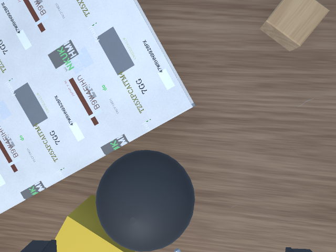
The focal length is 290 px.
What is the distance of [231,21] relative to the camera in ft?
0.690

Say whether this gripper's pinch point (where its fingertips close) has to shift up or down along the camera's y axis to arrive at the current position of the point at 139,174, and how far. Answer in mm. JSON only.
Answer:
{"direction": "up", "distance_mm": 24}

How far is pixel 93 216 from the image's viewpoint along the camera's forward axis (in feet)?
0.710

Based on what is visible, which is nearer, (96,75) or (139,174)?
(139,174)

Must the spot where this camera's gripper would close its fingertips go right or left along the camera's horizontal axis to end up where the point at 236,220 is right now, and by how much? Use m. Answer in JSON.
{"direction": "right", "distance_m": 0.052}

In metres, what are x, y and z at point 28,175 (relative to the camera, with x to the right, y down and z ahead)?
(-0.104, 0.037, 0.220)

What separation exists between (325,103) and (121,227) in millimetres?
162

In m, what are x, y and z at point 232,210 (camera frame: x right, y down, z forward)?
(0.050, 0.065, 0.227)

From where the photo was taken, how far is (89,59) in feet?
0.662

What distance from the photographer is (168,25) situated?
21.7cm

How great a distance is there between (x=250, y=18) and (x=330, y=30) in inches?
2.15

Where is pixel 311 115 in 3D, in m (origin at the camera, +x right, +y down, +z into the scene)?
(0.103, -0.007, 0.210)

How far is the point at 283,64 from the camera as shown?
20.9 cm

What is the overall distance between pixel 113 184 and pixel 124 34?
0.099 metres

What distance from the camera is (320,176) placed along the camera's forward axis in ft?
0.703

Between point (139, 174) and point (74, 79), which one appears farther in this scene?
point (74, 79)

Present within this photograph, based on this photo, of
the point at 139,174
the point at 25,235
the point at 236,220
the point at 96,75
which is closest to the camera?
the point at 139,174

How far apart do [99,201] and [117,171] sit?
0.070 ft

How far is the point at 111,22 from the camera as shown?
19.7 cm

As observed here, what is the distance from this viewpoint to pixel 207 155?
225mm

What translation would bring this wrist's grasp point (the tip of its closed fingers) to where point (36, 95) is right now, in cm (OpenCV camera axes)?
(-9.5, -7.5, 8.7)

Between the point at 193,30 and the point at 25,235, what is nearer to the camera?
the point at 193,30

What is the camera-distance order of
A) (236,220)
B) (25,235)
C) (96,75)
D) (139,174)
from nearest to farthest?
(139,174) < (96,75) < (236,220) < (25,235)

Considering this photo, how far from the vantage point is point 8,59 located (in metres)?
0.211

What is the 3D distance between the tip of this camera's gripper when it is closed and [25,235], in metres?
0.189

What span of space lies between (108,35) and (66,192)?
0.440 feet

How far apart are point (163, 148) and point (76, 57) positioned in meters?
0.092
